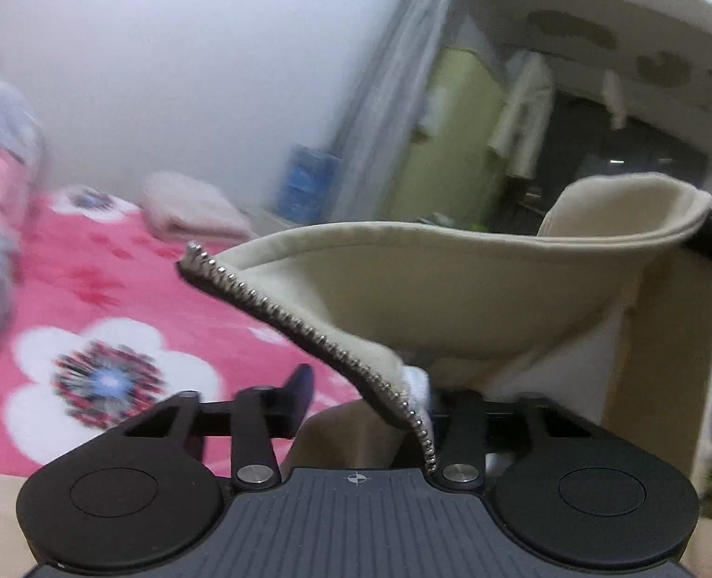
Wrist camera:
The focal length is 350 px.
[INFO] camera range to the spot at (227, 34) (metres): 1.13
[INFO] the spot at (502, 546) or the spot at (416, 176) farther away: spot at (416, 176)
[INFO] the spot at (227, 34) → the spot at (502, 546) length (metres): 1.68
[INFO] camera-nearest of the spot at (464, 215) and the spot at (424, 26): spot at (424, 26)
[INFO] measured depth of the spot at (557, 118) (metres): 2.42
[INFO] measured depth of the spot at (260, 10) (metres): 1.14
